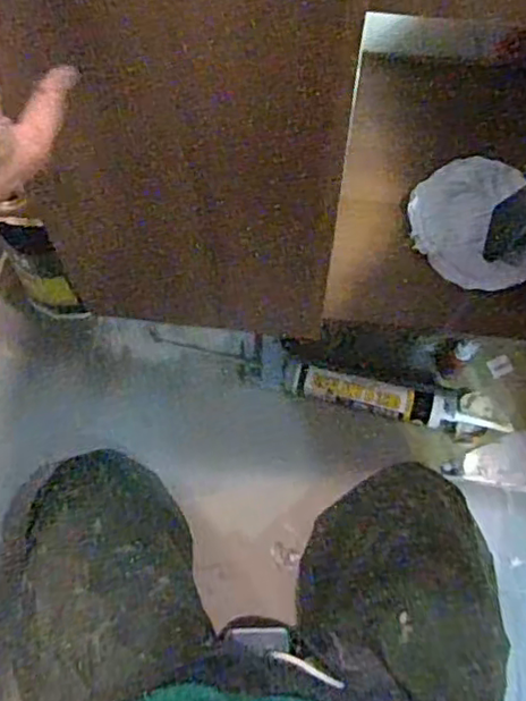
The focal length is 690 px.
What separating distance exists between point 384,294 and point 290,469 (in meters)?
0.273

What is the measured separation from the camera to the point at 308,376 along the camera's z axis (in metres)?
0.987

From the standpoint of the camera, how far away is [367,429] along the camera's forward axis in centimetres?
97.8

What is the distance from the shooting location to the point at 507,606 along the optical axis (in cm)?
95.4

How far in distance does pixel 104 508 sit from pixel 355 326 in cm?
40.6

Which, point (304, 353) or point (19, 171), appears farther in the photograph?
point (304, 353)

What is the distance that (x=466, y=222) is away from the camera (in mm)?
822

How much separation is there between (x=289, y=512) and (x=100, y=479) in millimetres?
274

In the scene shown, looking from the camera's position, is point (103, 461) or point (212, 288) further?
point (103, 461)

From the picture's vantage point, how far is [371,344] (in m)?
0.971

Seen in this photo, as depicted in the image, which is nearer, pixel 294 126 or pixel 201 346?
pixel 294 126

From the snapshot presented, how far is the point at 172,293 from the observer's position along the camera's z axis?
69.1 centimetres

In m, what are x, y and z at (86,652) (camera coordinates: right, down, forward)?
(-0.158, 0.266, 0.674)

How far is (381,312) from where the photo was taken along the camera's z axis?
0.958m

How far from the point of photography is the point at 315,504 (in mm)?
971

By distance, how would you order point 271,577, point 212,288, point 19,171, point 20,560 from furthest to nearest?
point 271,577 > point 20,560 > point 212,288 > point 19,171

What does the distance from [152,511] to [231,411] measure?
0.222 m

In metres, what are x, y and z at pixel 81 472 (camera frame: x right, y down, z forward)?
(-0.213, 0.138, 0.845)

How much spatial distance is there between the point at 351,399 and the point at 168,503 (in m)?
0.284

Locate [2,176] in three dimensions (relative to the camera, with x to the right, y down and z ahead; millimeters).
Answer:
(-149, -100, 385)

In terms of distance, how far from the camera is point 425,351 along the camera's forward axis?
962 millimetres

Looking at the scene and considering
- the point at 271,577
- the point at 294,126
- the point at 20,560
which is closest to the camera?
the point at 294,126

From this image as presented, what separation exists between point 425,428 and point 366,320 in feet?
0.548
